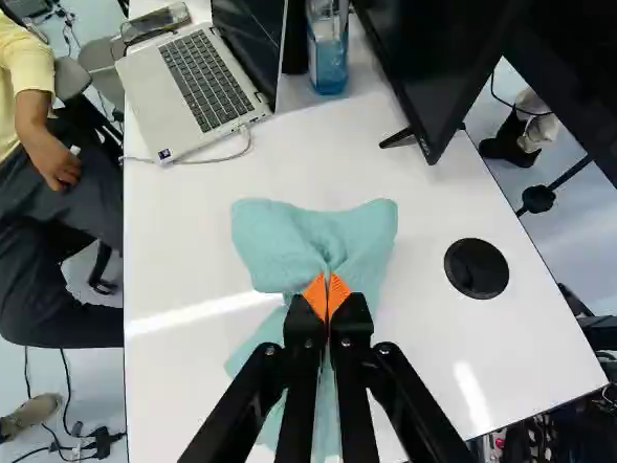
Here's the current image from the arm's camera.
camera to the phone at [156, 23] distance pls
Report lengths in inches. No need to be exact.
Answer:
Approx. 24 inches.
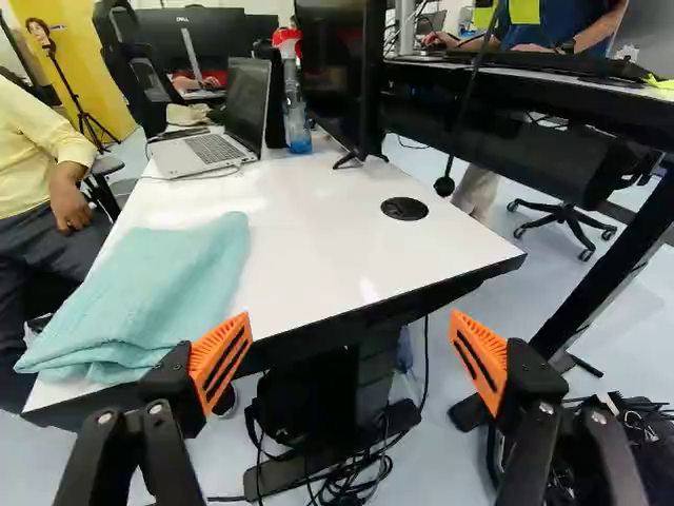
camera to the white table at [316, 242] distance pls
Report lengths in inches. No need to be exact.
Answer:
Approx. 15 inches.
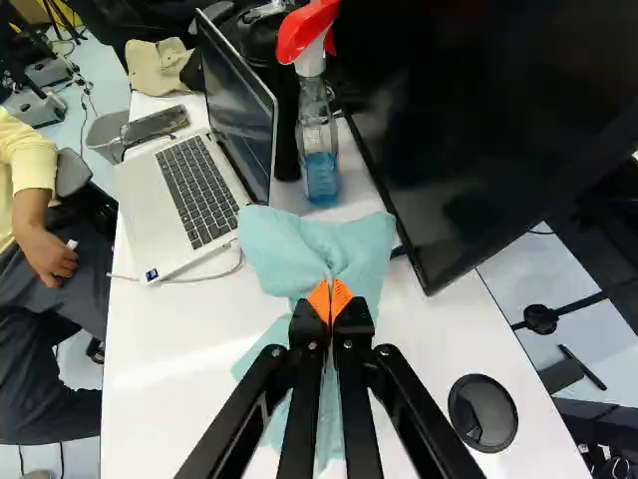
camera to the broad black monitor at [458, 120] distance pls
Report lengths in inches. No need to be exact.
Answer:
Approx. 7 inches.
